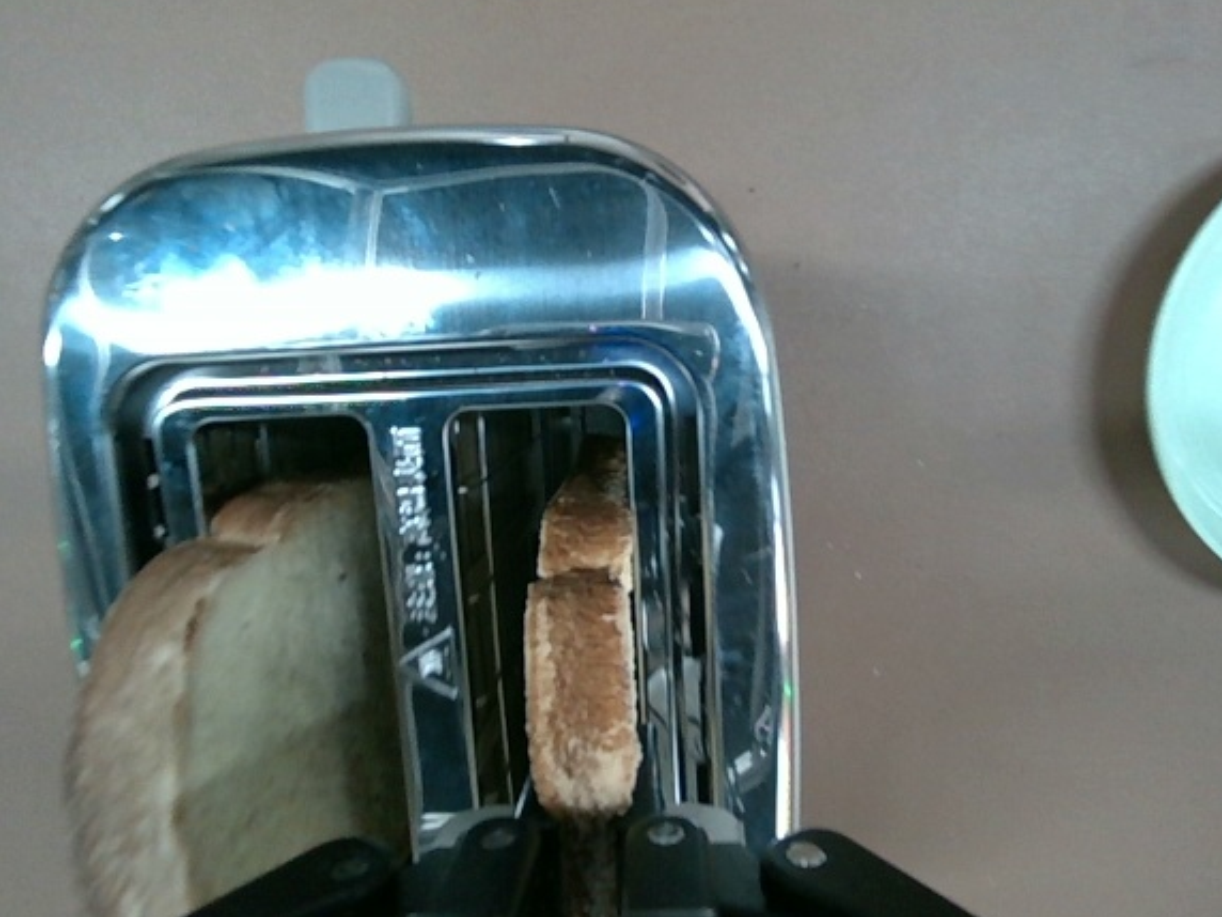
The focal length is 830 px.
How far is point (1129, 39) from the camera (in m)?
0.323
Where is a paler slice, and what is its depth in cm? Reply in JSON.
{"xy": [244, 667], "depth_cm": 14.7}
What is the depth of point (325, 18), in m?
0.322
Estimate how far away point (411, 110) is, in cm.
32.7
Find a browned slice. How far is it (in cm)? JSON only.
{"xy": [584, 667], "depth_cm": 12.5}
